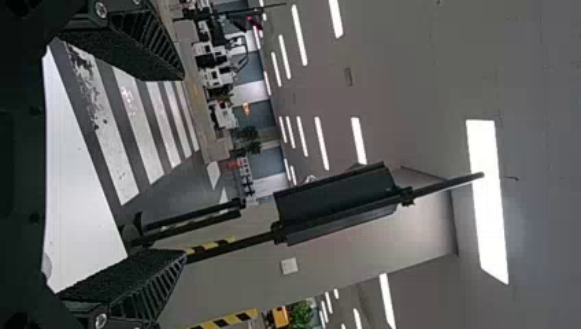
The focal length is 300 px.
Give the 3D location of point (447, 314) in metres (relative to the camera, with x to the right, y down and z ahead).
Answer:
(1.611, 1.604, 3.125)

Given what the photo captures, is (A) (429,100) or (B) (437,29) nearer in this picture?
(B) (437,29)

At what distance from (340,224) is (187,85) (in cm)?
586.3

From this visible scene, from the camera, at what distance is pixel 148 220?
2.807 meters

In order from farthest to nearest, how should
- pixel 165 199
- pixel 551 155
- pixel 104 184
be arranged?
pixel 165 199 → pixel 104 184 → pixel 551 155

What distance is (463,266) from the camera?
8.739 ft

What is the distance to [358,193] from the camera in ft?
5.794

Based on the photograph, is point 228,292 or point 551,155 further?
point 228,292

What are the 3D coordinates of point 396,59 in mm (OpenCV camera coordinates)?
(1009, -1031, 2950)

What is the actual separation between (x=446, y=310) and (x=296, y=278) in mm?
1818

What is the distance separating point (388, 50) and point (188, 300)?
9.853 ft

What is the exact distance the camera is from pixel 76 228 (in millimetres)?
572

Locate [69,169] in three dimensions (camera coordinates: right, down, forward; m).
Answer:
(-0.455, 0.012, 0.595)

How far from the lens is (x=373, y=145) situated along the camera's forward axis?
13.285 feet

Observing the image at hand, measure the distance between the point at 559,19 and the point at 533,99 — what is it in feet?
1.327

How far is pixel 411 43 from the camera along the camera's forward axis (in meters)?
2.646

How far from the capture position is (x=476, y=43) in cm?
194.6

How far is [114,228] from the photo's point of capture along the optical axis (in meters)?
0.708

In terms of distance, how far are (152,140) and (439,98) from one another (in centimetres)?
305.0

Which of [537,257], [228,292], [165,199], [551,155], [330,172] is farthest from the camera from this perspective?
[330,172]

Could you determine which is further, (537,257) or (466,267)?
(466,267)

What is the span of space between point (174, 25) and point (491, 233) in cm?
647.9

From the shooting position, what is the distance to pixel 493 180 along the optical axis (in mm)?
2052
